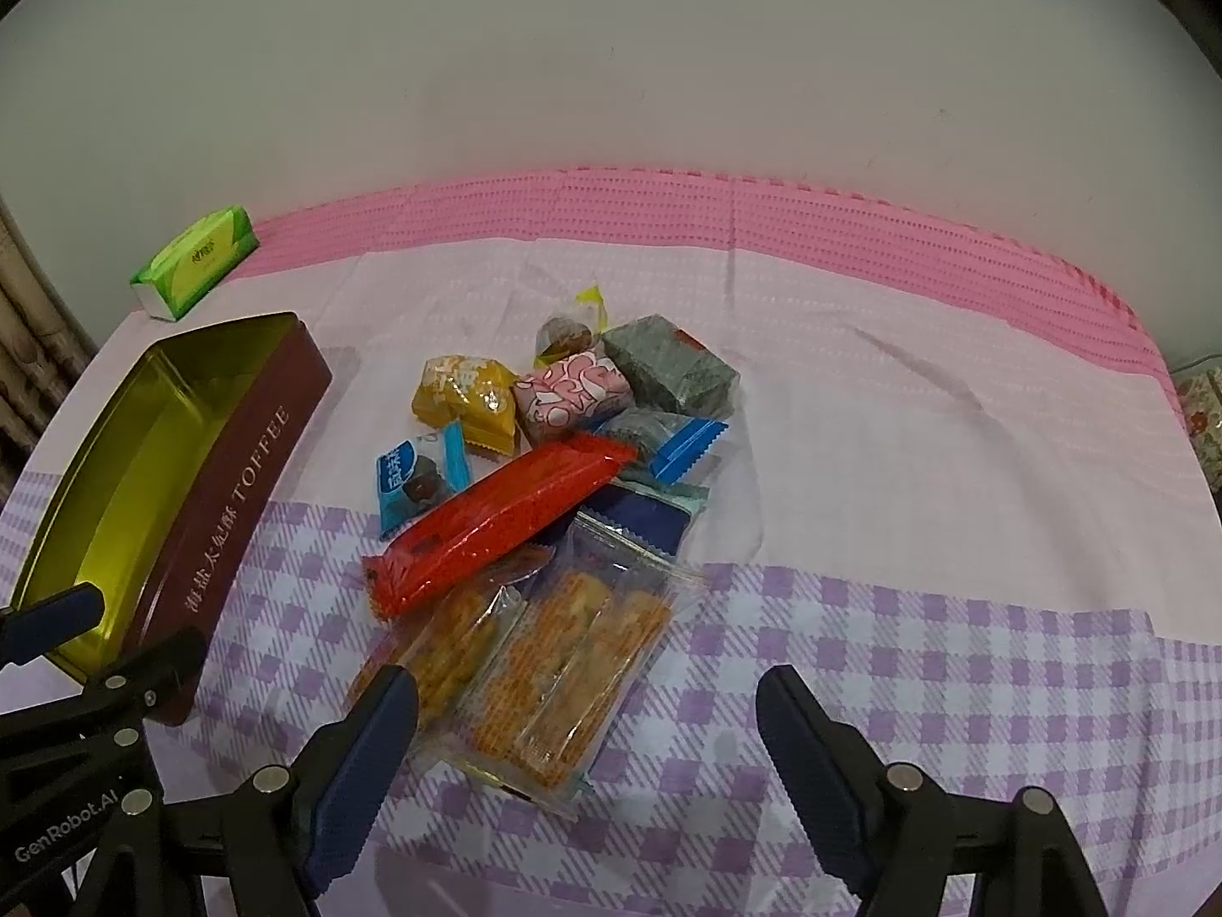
After a 90-degree counterclockwise rotation of the image, is the green tissue pack at (194, 260) positioned above or below the blue candy at (413, 483)?
Answer: Below.
Horizontally speaking, is the yellow pack at (468, 399) between the green tissue pack at (194, 260) and the left edge of the image?
Answer: No.
